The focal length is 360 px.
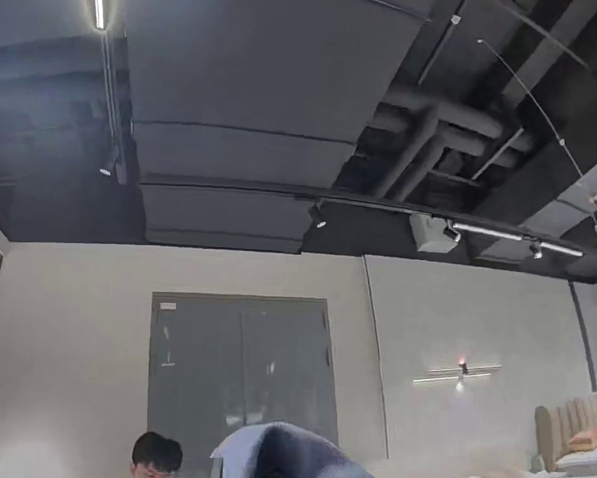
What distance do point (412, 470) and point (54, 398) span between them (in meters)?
2.782

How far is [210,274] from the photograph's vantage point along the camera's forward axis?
9.551ft

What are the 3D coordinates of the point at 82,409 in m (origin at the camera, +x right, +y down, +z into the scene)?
(-1.503, 1.160, 2.025)

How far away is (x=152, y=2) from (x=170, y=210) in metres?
1.591

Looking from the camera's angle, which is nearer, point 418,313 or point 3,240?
point 3,240

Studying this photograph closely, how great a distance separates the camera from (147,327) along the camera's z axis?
8.242ft

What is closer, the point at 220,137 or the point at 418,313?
the point at 220,137

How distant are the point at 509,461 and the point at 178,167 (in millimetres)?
3908

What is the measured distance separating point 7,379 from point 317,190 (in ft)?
8.772

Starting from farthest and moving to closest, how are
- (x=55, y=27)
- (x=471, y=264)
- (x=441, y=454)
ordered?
(x=471, y=264)
(x=441, y=454)
(x=55, y=27)

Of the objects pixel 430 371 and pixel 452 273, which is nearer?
pixel 430 371

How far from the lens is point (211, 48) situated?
4.997 ft

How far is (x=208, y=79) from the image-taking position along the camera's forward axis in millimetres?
1676

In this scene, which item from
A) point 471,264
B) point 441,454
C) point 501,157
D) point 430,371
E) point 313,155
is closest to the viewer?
point 313,155

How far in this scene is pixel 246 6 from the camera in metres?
1.371

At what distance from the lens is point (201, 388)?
241.6 cm

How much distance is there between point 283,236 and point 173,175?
113.0 cm

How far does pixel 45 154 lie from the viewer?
2.926m

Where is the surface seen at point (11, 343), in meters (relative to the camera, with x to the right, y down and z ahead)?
(-2.170, 0.718, 2.082)

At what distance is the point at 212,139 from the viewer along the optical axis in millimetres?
2043

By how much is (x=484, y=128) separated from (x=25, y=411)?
448.6 cm

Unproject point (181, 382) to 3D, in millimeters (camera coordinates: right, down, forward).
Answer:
(-841, 1029, 2389)

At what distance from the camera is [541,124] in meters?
3.139
